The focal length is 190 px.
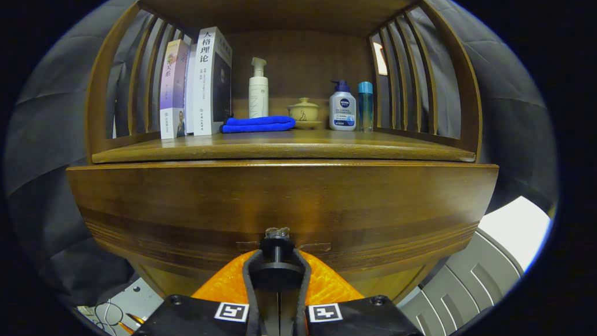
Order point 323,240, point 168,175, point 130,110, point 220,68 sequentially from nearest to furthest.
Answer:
point 168,175 → point 323,240 → point 130,110 → point 220,68

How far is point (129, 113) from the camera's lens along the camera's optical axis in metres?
0.218

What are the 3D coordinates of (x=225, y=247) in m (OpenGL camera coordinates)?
(-0.065, -0.082, -0.149)

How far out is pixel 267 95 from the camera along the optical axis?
386 mm

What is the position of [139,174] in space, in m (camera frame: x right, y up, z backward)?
(-0.142, -0.004, -0.127)

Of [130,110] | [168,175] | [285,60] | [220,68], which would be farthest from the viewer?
[285,60]

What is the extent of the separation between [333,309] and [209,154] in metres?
0.148

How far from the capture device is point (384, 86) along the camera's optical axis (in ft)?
1.413

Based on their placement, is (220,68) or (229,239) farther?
(220,68)

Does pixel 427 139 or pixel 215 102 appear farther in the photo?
pixel 215 102

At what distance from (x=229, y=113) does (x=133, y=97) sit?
0.244m

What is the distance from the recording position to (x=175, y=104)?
272 millimetres

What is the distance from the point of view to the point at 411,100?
1.054 feet

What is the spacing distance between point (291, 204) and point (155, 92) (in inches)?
14.46

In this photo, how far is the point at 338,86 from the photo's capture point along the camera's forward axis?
396 mm

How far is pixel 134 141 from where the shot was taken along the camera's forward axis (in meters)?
0.236

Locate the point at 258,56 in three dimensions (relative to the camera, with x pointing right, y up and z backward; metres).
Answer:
(-0.100, 0.358, -0.433)

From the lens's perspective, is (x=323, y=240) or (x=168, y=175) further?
(x=323, y=240)

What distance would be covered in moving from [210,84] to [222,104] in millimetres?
81

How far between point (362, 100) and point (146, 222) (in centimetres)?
47.3

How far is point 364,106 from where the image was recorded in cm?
40.9

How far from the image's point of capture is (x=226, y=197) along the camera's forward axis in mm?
139

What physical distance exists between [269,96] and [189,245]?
44.5 centimetres
